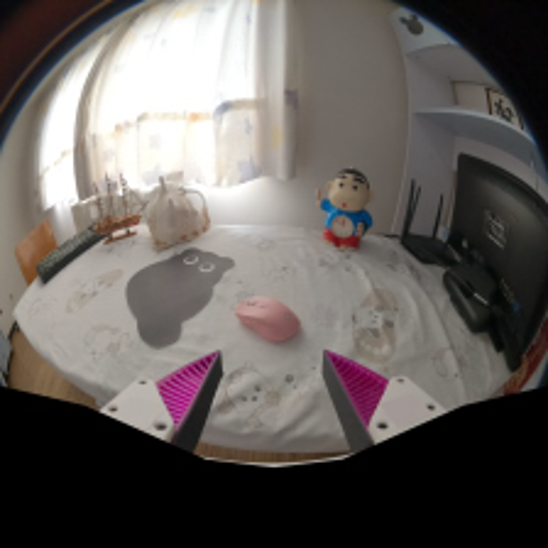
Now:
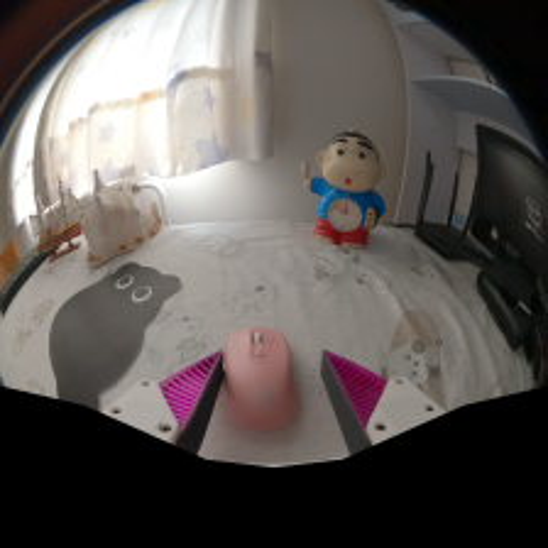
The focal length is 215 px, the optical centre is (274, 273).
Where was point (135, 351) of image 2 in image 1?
[207, 297]
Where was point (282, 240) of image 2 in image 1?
[299, 241]
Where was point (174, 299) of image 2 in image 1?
[231, 271]
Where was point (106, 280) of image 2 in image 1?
[174, 258]
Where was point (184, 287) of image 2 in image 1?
[236, 265]
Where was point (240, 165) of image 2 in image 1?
[270, 181]
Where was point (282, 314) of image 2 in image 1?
[297, 282]
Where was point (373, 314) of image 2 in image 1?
[352, 288]
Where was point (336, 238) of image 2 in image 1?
[336, 242]
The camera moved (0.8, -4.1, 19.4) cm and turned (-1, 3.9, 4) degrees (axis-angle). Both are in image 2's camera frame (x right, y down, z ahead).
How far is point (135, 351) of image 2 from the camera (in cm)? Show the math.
Same point in image 1: (207, 297)
Lens distortion: too large to triangulate
Estimated depth: about 19.7 cm
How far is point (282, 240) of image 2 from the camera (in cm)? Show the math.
Same point in image 1: (299, 241)
Lens distortion: small
Without the rotation = (299, 241) rotated by (1, -3.9, -4) degrees = (282, 236)
Parallax in y = 236 - 240 = -4 px, too small to triangulate
Estimated depth: about 41.1 cm
